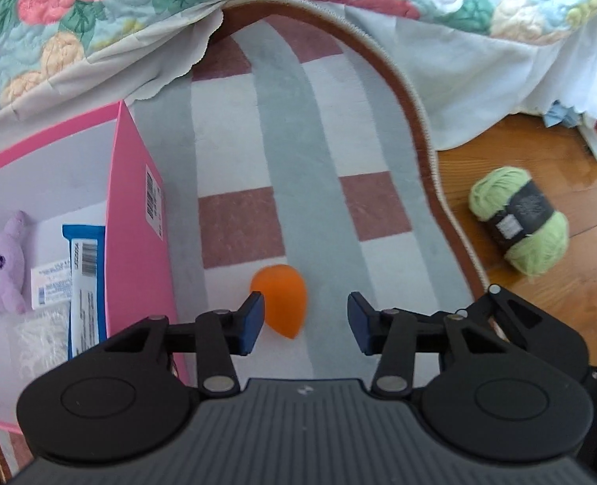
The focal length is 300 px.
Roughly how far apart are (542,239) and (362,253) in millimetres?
177

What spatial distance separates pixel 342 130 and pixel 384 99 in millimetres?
55

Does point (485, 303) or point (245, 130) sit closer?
point (485, 303)

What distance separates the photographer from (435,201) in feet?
0.901

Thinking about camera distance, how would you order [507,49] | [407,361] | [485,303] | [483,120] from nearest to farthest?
[407,361] < [485,303] < [507,49] < [483,120]

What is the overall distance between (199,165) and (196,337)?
0.218 m

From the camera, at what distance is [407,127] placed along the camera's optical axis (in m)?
0.262

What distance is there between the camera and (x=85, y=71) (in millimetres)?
188

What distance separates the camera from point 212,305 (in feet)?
0.715

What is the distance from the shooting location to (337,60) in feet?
0.778

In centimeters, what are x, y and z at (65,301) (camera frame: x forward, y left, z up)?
(17.9, 18.7, -5.0)

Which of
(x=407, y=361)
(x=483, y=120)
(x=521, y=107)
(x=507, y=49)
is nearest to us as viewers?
(x=407, y=361)

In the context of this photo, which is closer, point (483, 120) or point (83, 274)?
point (83, 274)

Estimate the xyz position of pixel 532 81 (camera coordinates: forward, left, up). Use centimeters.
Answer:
(21.2, -26.0, 17.5)

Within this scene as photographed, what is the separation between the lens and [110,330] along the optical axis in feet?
0.334

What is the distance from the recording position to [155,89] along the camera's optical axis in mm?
249

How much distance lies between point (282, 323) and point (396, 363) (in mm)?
136

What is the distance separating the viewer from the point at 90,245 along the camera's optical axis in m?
0.177

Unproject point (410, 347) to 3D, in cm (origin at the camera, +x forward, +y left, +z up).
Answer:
(7.6, -3.2, -3.0)

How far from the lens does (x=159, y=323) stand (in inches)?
3.53

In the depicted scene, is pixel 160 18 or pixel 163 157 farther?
pixel 163 157

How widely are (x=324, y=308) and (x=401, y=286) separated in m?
0.069

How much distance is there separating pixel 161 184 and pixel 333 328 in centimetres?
18.8
